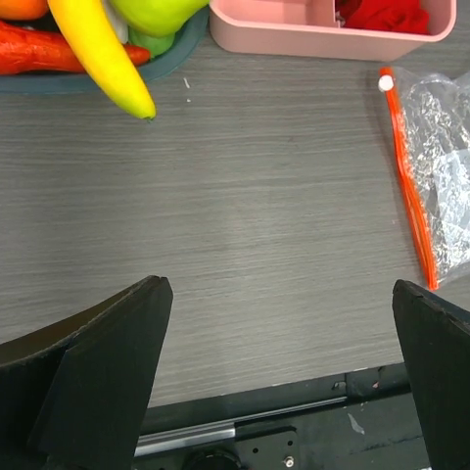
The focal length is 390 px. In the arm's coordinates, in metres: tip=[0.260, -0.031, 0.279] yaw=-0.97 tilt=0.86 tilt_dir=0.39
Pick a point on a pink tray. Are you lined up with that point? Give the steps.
Pink tray: pixel (258, 26)
Going straight down, the gripper lands at: (222, 242)
Offset right in the image ≈ 0.025 m
Offset up in the image ≈ 0.187 m
Image right, in the arm's axes = (cos(yaw), sin(yaw)) = (cos(-0.97), sin(-0.97)) = (0.565, -0.825)
Image up, in the arm's axes = (-sin(yaw), cos(yaw)) = (0.825, 0.565)
Move = offset right · image right + offset up · image up = 0.025 · (0.565, -0.825) + 0.187 · (0.825, 0.565) = (0.168, 0.085) m
Goal = tip + move = (0.260, -0.031) + (0.168, 0.085) = (0.428, 0.054) m
Length of the move = √(0.168² + 0.085²) = 0.188 m
Lined up (within 0.02 m)? 0.188 ≥ 0.02, so no
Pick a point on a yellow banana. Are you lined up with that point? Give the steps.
Yellow banana: pixel (82, 20)
Going straight down, the gripper lands at: (222, 242)
Offset right in the image ≈ -0.103 m
Offset up in the image ≈ 0.160 m
Image right, in the arm's axes = (cos(yaw), sin(yaw)) = (cos(-0.97), sin(-0.97)) = (0.565, -0.825)
Image up, in the arm's axes = (-sin(yaw), cos(yaw)) = (0.825, 0.565)
Move = offset right · image right + offset up · image up = -0.103 · (0.565, -0.825) + 0.160 · (0.825, 0.565) = (0.074, 0.175) m
Goal = tip + move = (0.260, -0.031) + (0.074, 0.175) = (0.334, 0.144) m
Length of the move = √(0.074² + 0.175²) = 0.190 m
Lined up (within 0.02 m)? 0.190 ≥ 0.02, so no
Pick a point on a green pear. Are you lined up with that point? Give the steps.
Green pear: pixel (158, 19)
Going straight down, the gripper lands at: (222, 242)
Offset right in the image ≈ -0.056 m
Offset up in the image ≈ 0.175 m
Image right, in the arm's axes = (cos(yaw), sin(yaw)) = (cos(-0.97), sin(-0.97)) = (0.565, -0.825)
Image up, in the arm's axes = (-sin(yaw), cos(yaw)) = (0.825, 0.565)
Move = offset right · image right + offset up · image up = -0.056 · (0.565, -0.825) + 0.175 · (0.825, 0.565) = (0.113, 0.145) m
Goal = tip + move = (0.260, -0.031) + (0.113, 0.145) = (0.373, 0.114) m
Length of the move = √(0.113² + 0.145²) = 0.184 m
Lined up (within 0.02 m)? 0.184 ≥ 0.02, so no
